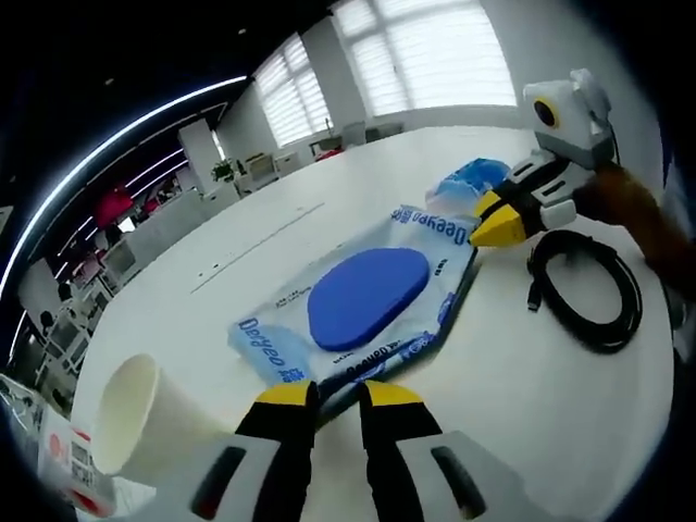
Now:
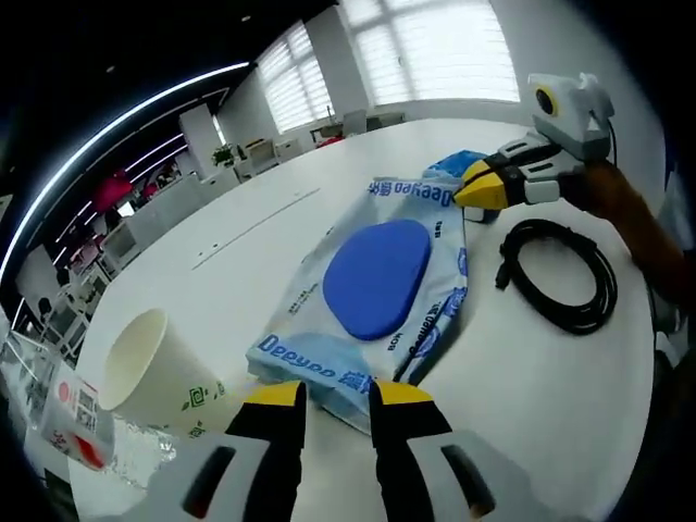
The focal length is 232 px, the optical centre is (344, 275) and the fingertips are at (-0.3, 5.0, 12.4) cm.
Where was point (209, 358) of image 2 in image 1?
[208, 401]
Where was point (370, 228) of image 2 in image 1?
[374, 250]
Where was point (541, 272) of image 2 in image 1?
[569, 288]
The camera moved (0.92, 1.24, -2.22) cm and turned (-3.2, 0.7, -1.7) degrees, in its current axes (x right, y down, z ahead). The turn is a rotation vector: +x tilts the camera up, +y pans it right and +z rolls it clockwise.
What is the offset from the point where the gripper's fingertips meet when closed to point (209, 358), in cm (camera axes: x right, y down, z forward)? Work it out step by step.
In image 1: (208, 401)
Lens distortion: too large to triangulate
Depth by eye ≈ 17.7 cm
Right of the camera ≈ -12.4 cm
Down from the camera ≈ 7.7 cm
From the fingertips = (right, down, depth) - fingertips = (-12.4, 7.7, 17.7) - (-0.3, 5.0, 12.4) = (-12.1, 2.7, 5.3) cm
Between the fingers? no
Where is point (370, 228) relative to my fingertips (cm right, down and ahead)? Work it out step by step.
In image 1: (374, 250)
Lens distortion: small
Corrected for the turn = (374, 250) rotated by (3.2, -0.7, 1.7) degrees = (372, 238)
Shift in y = 238 - 228 = 10 px
Pixels from centre = 238 - 275 = -37 px
Depth = (focal length × move down - pixels from centre × move ahead) / shift = (232 × 1.24 - (-37) × (-2.22)) / 10 = (287.68 - 82.14) / 10 = 205.54 / 10 = 20.6 cm
Right of the camera = (x - centre x) × depth / focal length = (370 - 344) × 20.6 / 232 = 2.3 cm
Down from the camera = (y - centre y) × depth / focal length = (228 - 275) × 20.6 / 232 = -4.2 cm
From the fingertips = (right, down, depth) - fingertips = (2.3, -4.2, 20.6) - (-0.3, 5.0, 12.4) = (2.6, -9.2, 8.2) cm
Between the fingers? no
